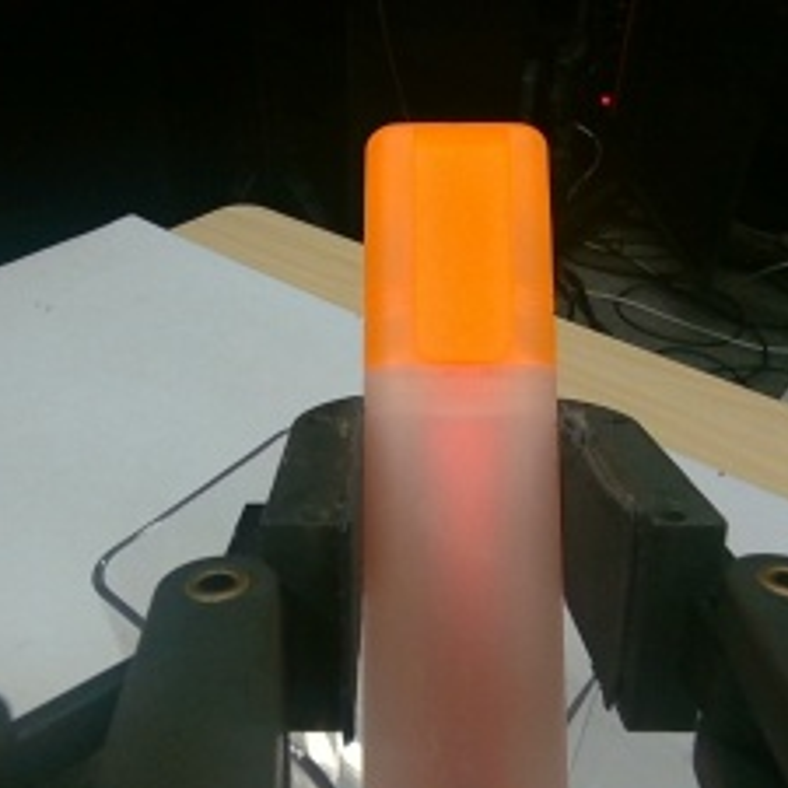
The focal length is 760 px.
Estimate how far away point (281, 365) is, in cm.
37.4
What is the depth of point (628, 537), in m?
0.075
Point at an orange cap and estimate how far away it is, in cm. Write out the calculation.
Pixel: (460, 309)
Endpoints: (366, 245), (549, 241)
Span in the image = √((549 − 366)² + (245 − 241)²) = 183 px
Physical span ≈ 2.3 cm
Depth = focal length × physical span / span in the image = 760 × 2.3 / 183 = 9.6 cm
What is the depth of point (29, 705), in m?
0.233
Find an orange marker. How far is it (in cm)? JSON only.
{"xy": [464, 681], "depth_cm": 8.8}
